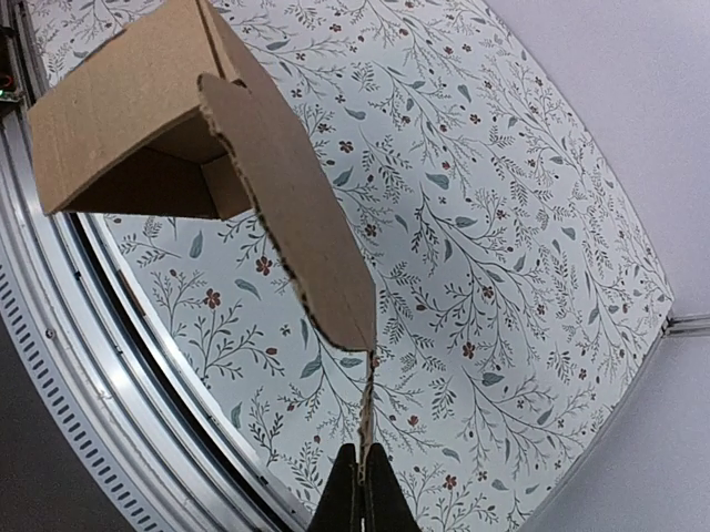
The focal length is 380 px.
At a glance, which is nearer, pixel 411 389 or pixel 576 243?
pixel 411 389

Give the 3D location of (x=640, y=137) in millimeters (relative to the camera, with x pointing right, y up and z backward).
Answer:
(474, 210, -484)

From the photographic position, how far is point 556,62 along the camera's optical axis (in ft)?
1.76

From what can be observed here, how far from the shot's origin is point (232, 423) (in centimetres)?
34.3

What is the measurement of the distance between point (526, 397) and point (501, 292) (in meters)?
0.14

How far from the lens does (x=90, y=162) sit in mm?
85

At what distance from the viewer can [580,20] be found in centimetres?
44.9

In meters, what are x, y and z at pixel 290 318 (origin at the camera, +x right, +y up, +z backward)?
(-0.068, -0.056, -0.379)

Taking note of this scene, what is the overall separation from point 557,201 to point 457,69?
24.8 cm

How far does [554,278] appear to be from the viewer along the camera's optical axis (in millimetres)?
477

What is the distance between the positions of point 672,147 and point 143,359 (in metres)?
0.79

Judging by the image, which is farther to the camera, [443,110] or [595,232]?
[595,232]

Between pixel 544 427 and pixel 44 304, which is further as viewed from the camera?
pixel 544 427

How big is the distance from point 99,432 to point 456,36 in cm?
72.3

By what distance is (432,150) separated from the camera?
1.509 feet

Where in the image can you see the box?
[166, 122]

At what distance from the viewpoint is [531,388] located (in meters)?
0.44

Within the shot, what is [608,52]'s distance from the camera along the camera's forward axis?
0.45 meters
